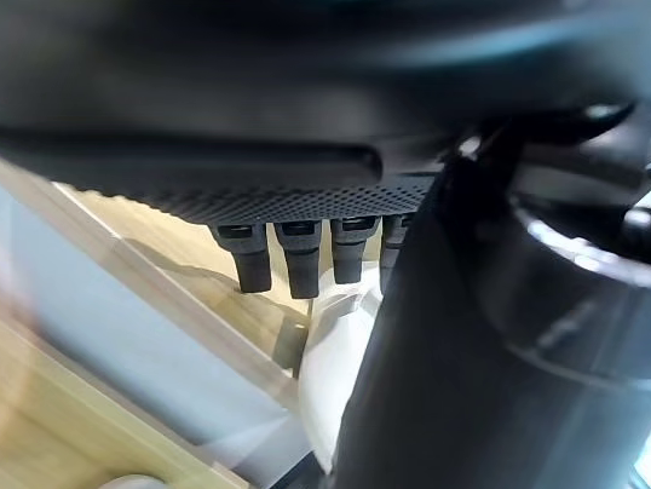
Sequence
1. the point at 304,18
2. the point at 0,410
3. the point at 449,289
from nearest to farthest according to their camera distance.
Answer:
the point at 304,18 < the point at 449,289 < the point at 0,410

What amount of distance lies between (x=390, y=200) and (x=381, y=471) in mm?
60

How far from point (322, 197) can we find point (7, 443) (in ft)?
1.248

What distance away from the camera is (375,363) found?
7.8cm

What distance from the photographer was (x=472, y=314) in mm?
64

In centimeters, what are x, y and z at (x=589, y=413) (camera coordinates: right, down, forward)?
(4.4, 2.8, 6.0)

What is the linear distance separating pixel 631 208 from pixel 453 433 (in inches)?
1.96

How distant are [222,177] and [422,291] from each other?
1.72 inches

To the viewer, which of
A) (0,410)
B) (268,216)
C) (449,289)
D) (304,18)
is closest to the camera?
(304,18)

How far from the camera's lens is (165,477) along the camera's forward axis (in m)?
0.350

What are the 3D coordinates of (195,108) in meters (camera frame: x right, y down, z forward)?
(-0.019, -0.020, 0.055)

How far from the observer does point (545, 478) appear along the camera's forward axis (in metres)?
0.064

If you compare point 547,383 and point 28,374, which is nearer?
point 547,383

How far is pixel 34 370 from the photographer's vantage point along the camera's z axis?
343 millimetres

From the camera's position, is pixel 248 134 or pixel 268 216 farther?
pixel 268 216

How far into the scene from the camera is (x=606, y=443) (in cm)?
6.2

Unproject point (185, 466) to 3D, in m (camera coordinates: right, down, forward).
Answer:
(-0.135, 0.215, 0.359)

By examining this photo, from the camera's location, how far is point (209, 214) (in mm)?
92

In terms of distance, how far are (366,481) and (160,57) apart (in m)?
0.088

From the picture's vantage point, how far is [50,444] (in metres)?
0.318

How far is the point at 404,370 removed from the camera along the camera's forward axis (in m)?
0.073

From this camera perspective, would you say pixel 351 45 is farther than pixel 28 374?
No
